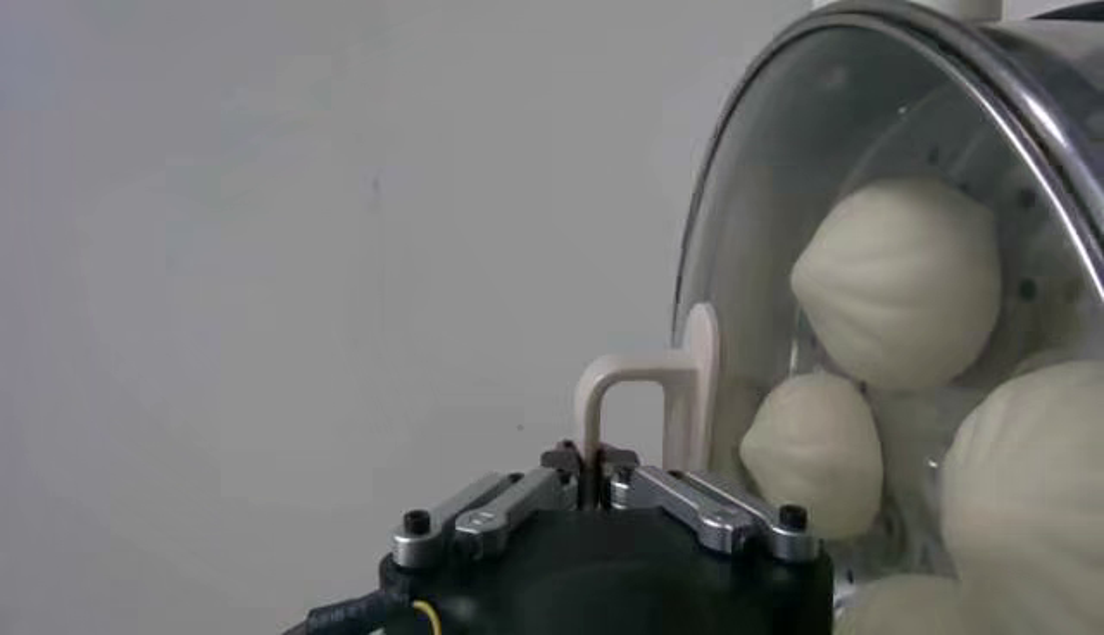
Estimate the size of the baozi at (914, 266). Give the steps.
Real span: about 7.3 cm
Opposite edges: (846, 370), (962, 195)
Span in the image = sqrt((962 - 846)^2 + (370 - 195)^2) = 210 px
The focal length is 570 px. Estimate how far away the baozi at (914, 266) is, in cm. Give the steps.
Depth = focal length * real span / span in the image = 570 * 7.3 / 210 = 19.8 cm
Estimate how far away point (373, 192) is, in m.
0.519
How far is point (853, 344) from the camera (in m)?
0.211
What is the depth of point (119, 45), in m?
0.500
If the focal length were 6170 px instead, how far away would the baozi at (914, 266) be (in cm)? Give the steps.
Depth = focal length * real span / span in the image = 6170 * 7.3 / 210 = 214.5 cm
